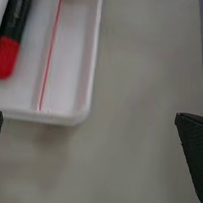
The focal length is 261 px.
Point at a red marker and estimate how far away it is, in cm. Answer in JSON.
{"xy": [13, 21], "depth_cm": 22.6}
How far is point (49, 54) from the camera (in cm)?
22.5
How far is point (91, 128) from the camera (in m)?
0.200
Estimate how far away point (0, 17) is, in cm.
22.5
